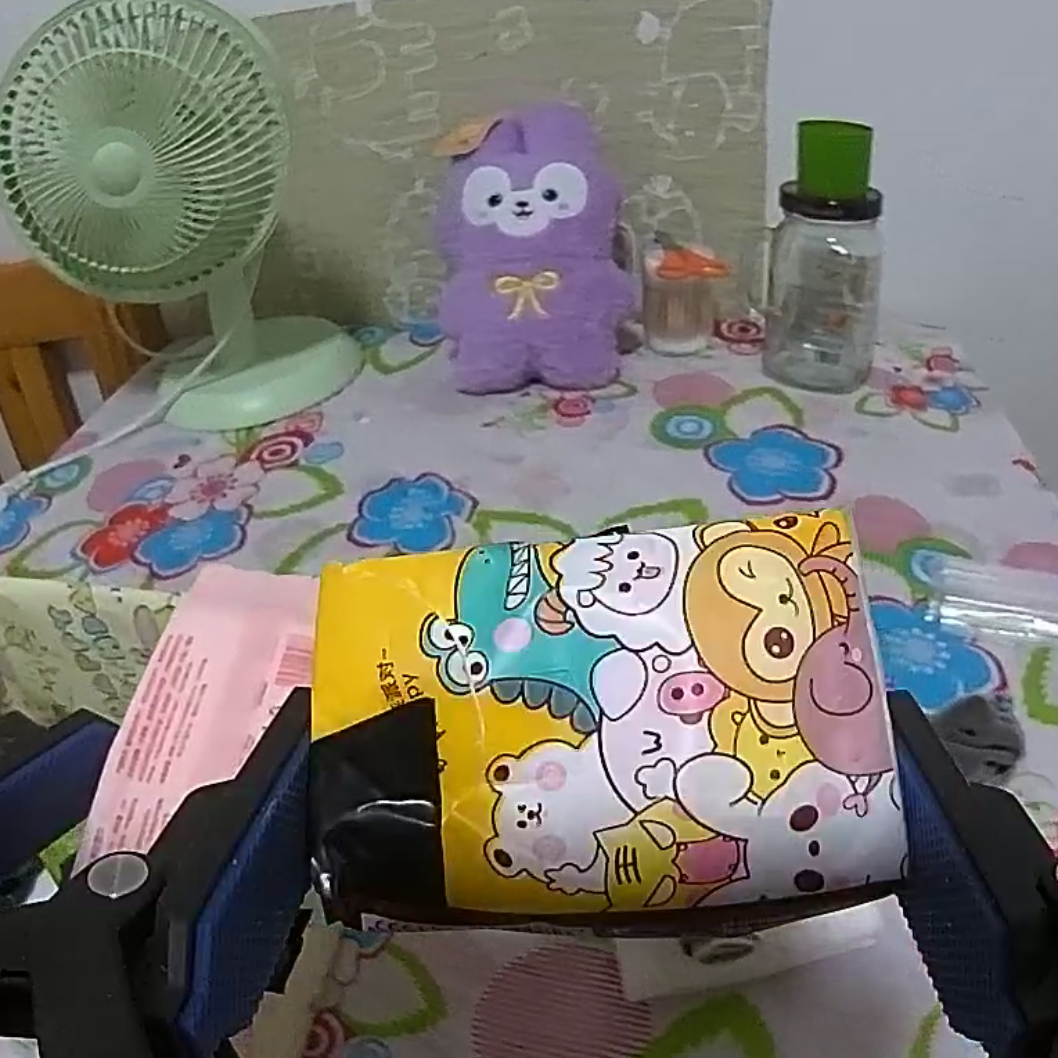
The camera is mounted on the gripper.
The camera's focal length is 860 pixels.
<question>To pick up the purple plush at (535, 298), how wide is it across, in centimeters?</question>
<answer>Approximately 12.3cm</answer>
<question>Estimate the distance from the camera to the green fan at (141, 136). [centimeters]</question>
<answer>Approximately 42.7cm</answer>
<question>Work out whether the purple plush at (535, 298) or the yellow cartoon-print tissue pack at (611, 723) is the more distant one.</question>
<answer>The purple plush</answer>
